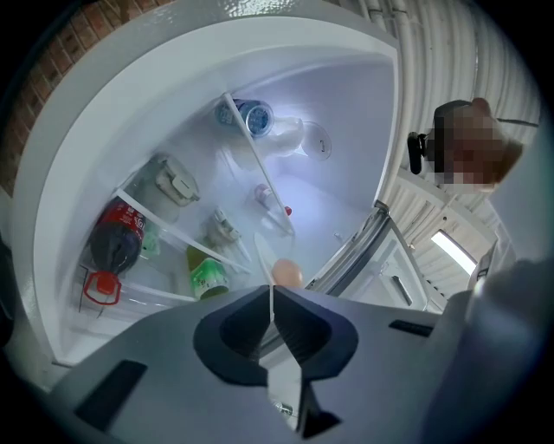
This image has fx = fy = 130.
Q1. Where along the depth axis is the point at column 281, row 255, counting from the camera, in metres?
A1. 0.421 metres.

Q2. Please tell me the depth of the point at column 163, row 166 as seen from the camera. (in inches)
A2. 8.7 inches.

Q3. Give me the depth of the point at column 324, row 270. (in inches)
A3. 14.0 inches.

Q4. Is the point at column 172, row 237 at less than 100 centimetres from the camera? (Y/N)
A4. Y.

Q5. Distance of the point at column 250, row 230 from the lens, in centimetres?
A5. 51.9 centimetres.

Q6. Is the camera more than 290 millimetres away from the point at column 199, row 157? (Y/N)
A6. Y.

